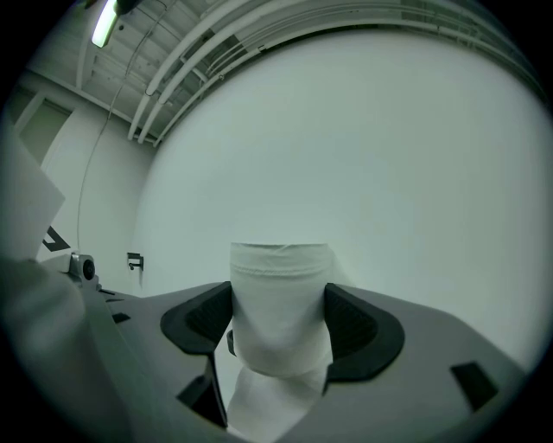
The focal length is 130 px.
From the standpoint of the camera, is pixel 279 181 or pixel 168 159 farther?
pixel 168 159

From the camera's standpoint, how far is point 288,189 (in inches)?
8.97

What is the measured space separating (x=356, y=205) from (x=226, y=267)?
10.43 inches

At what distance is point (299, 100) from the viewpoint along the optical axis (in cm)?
27.3

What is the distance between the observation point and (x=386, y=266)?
0.14 meters

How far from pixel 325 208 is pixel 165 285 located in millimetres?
618

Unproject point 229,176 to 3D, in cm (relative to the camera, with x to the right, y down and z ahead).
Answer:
(-12.5, -11.3, 31.6)

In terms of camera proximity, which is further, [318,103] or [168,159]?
[168,159]

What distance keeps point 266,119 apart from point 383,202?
346 mm

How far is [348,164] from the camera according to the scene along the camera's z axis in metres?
0.19

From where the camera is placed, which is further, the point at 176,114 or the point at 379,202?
the point at 176,114

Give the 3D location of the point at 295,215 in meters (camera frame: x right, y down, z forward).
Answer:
(0.028, -0.008, 0.211)

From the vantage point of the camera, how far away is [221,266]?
0.26 m

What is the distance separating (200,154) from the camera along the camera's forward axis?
17.81 inches

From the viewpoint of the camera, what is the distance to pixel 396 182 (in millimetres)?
148

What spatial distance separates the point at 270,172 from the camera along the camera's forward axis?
0.26 meters

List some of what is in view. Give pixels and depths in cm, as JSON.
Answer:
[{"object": "roll", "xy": [279, 298], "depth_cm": 7.0}]
